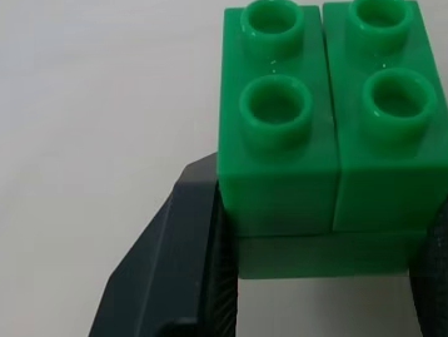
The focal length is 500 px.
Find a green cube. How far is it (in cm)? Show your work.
Location: (401, 154)
Opposite edges: (334, 113), (446, 108)
Size in pixels = √((446 − 334)² + (113 − 108)²) = 112 px
Actual size ≈ 1.6 cm
Depth = focal length × actual size ÷ size in pixels = 500 × 1.6 ÷ 112 = 7.1 cm
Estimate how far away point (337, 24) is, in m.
0.08
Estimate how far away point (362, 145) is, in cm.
6.8
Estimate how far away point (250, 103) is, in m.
0.07
